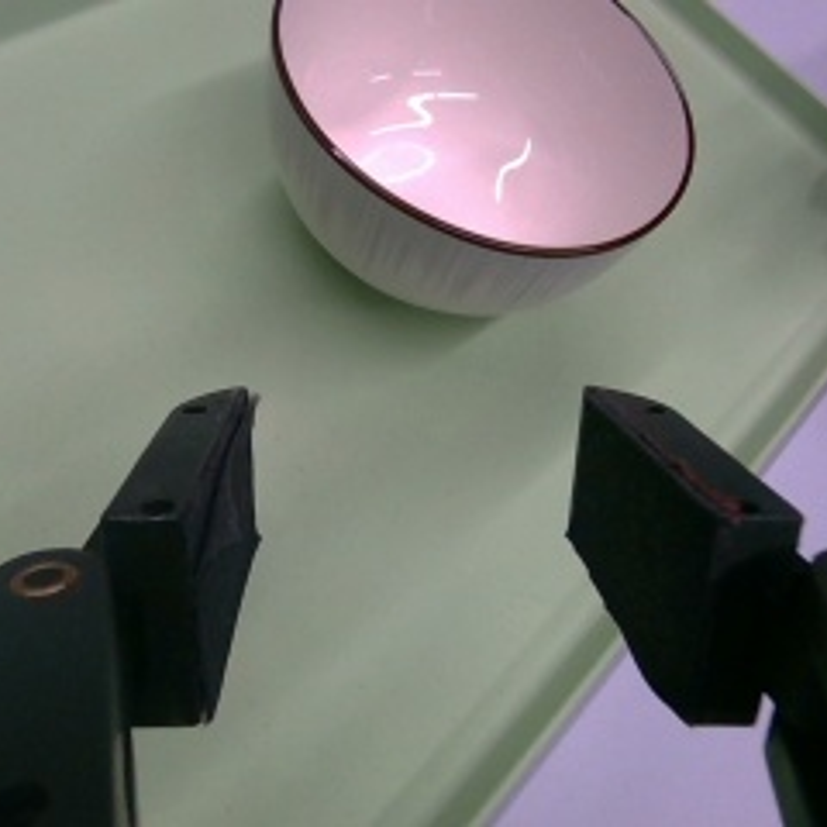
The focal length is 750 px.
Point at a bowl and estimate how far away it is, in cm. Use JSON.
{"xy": [484, 146], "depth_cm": 24.2}
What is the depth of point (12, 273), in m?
0.207
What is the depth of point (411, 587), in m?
0.200
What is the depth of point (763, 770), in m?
0.205
